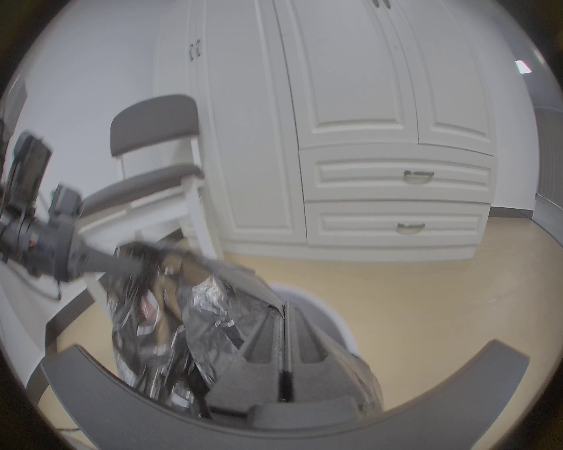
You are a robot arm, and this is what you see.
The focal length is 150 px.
pixel (160, 108) or pixel (190, 182) farther away:
Pixel (160, 108).
3D dist pixel (278, 129) to pixel (190, 182):
366mm.
farther object (pixel (163, 140) | pixel (187, 172)):
Pixel (163, 140).
pixel (278, 129) distance to camera:
471mm.
pixel (261, 237) depth estimate:
687mm.
pixel (352, 304) depth value:
406mm.
